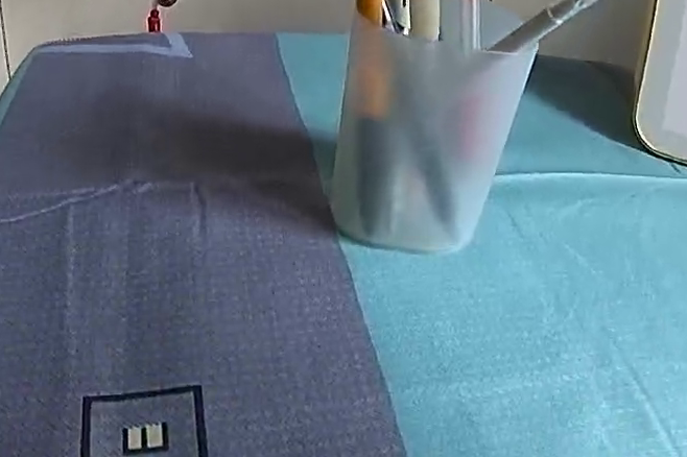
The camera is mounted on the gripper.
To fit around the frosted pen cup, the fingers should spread 0.064 m.
